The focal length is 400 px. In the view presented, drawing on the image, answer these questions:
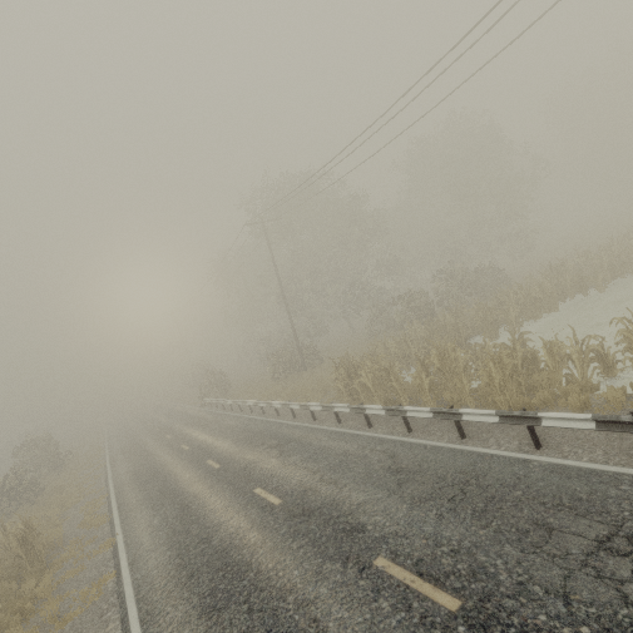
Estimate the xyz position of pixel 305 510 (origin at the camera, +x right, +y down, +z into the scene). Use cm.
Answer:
(-25, 443, 959)

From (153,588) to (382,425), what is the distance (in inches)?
300

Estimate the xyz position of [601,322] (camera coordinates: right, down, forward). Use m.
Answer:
(11.91, 0.21, 16.76)

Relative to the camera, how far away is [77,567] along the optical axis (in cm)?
1273

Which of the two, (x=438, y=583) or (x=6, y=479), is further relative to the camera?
(x=6, y=479)

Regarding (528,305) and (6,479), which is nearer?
(528,305)

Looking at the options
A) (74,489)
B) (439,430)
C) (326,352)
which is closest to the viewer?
(439,430)

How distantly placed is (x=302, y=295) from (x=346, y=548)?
30680 mm

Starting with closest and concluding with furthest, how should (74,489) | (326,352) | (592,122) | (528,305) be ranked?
(528,305) → (74,489) → (326,352) → (592,122)

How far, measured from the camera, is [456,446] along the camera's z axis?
9820 millimetres

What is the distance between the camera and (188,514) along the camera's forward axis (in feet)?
40.6

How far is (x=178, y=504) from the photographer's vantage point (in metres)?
13.6

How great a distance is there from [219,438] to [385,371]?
9.69 m

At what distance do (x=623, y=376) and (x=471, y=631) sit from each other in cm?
894

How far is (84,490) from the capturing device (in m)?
22.2

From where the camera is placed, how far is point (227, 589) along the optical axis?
7989 millimetres

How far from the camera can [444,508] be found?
758cm

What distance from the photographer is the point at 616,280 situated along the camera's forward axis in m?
20.9

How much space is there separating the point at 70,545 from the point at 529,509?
15336 millimetres

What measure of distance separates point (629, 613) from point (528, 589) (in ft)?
3.49

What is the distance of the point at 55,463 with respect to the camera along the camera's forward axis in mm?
30534

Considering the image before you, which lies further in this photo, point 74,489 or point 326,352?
point 326,352
